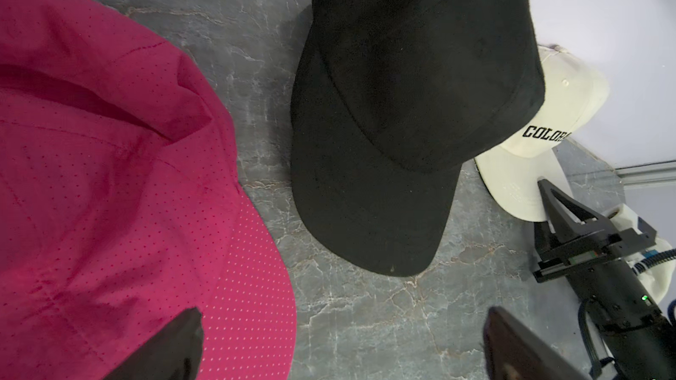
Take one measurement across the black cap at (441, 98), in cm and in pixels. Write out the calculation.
Physical size ≈ 16.7 cm
Edges: (297, 69), (532, 117)
Apparent size = √((532 − 297)² + (117 − 69)²) = 240 px
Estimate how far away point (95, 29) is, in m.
0.133
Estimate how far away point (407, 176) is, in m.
0.233
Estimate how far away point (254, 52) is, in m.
0.222
